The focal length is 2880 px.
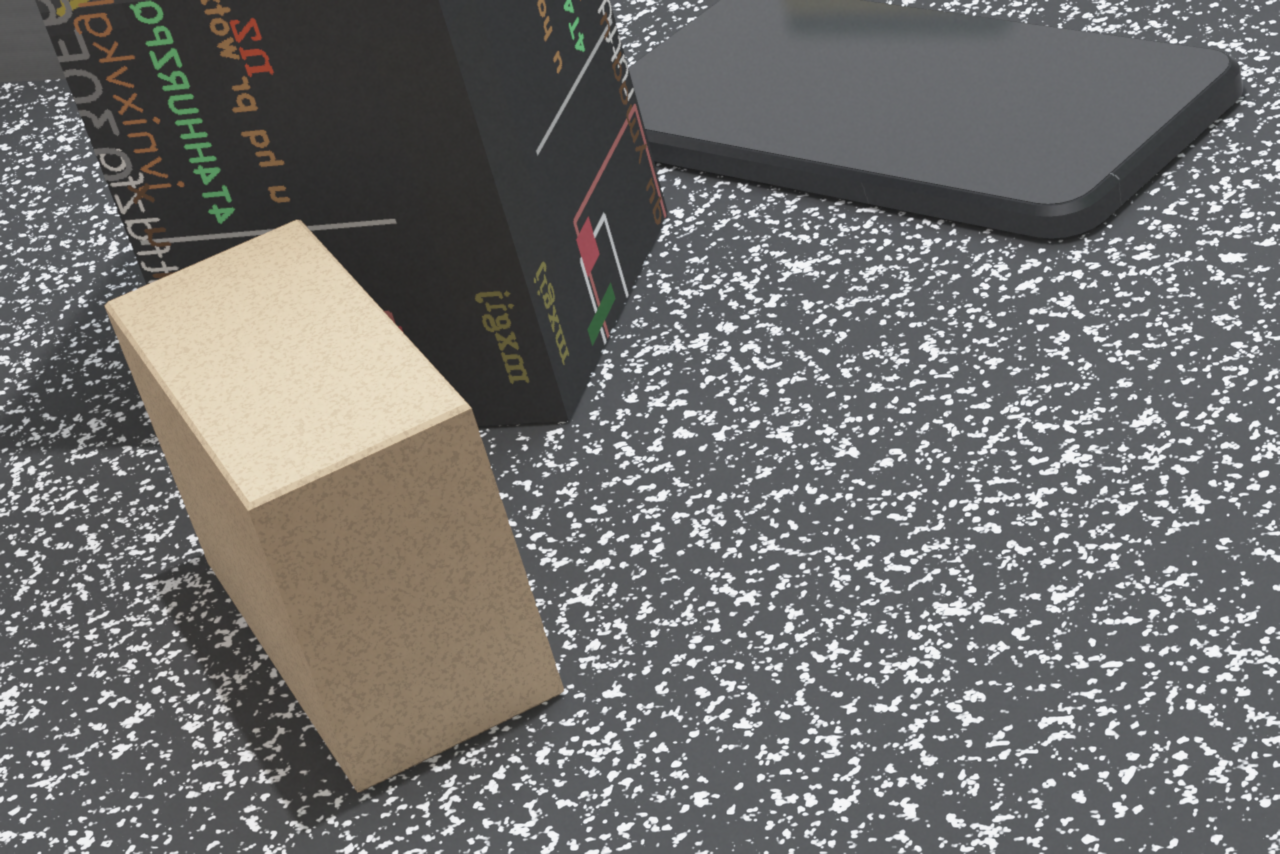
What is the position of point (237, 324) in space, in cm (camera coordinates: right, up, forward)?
(-6.9, 1.8, 49.4)

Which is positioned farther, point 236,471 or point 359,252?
point 359,252

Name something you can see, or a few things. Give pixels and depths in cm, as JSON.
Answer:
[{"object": "phone", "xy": [928, 109], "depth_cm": 61.0}]

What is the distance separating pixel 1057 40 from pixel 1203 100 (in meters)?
0.046

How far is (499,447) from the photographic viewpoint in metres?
0.555

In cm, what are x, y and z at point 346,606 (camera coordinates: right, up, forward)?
(-4.7, -2.9, 45.9)

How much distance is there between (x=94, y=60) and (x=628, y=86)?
0.383 feet

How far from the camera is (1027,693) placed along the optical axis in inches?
17.94

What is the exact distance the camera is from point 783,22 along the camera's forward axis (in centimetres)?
66.3

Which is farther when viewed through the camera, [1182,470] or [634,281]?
[634,281]

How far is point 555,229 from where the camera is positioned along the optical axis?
55.4 cm

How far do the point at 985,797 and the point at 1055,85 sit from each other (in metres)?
0.213

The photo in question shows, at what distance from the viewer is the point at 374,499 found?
453 millimetres

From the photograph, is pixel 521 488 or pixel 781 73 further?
pixel 781 73

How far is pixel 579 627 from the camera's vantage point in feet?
1.640

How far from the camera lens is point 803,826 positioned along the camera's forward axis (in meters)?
0.442

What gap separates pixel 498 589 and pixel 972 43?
0.711 feet

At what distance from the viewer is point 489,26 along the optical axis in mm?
529
